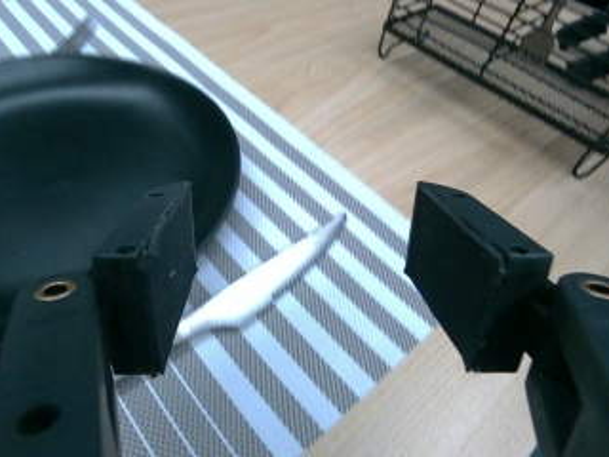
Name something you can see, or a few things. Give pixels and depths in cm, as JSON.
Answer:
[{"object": "knife", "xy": [265, 282], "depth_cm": 21.7}, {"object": "basket", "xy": [531, 80], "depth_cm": 40.6}]

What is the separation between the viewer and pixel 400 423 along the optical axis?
0.627ft

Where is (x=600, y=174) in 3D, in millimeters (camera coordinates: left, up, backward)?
(-228, 42, -332)

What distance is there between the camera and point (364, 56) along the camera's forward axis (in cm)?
39.2

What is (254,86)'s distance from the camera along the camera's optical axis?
0.335 m

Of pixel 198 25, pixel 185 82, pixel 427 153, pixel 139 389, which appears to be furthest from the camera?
pixel 198 25

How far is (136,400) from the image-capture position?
6.97 inches

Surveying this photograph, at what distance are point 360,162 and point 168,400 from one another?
197 mm

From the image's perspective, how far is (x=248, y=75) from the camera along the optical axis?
34.5 centimetres

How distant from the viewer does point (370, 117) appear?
0.332 meters

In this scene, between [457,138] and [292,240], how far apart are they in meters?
0.173

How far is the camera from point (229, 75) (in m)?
0.340

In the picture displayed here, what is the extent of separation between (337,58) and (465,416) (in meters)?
0.311

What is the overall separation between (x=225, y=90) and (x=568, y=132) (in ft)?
0.876

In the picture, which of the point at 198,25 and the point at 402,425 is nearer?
the point at 402,425

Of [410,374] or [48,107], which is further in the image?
[48,107]

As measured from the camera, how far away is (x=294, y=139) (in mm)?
300

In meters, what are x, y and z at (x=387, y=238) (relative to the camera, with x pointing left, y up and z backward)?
(-0.050, -0.006, -0.257)
